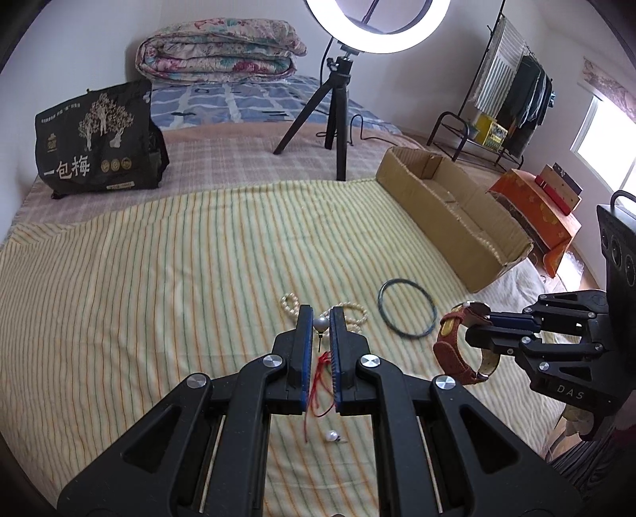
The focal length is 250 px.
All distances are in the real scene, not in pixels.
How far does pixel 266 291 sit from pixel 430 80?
7.265ft

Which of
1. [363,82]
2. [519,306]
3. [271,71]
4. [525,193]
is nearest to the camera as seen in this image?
[519,306]

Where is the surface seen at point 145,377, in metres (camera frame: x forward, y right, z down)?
(0.130, -0.130, 0.095)

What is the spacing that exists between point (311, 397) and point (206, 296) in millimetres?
121

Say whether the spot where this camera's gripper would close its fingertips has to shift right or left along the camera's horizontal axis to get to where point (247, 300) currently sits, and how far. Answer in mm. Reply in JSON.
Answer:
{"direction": "left", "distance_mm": 62}

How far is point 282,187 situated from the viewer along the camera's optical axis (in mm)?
318

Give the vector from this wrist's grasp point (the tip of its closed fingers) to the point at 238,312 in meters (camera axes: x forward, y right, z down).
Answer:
(0.062, -0.067, 0.017)

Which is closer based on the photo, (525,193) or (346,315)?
(346,315)

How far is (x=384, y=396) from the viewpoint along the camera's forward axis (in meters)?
0.061

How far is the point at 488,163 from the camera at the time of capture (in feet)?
7.269

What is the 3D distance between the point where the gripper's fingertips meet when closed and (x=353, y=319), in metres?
0.089

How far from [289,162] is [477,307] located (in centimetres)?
33.8

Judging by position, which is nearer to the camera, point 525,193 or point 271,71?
point 271,71

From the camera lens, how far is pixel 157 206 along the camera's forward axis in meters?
0.244

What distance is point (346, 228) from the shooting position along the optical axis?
0.975ft

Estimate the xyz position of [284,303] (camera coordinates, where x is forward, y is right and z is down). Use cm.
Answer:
(20.7, -3.0, 4.6)

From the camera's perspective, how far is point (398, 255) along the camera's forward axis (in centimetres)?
28.3

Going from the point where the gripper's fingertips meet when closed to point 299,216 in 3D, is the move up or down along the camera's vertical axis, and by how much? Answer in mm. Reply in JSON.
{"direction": "up", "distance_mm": 74}

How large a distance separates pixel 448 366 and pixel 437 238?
221 mm

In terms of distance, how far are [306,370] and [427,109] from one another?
7.740ft

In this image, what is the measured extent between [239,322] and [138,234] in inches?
6.00

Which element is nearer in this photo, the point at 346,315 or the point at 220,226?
the point at 346,315

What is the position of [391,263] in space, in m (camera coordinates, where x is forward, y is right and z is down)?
(0.271, 0.082, 0.015)

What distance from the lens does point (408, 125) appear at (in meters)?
1.887

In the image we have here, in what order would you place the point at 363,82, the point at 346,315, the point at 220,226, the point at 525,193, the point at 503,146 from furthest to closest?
the point at 503,146 > the point at 363,82 > the point at 525,193 > the point at 220,226 > the point at 346,315

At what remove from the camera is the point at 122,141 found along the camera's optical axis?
208mm

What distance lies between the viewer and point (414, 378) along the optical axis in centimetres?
7.2
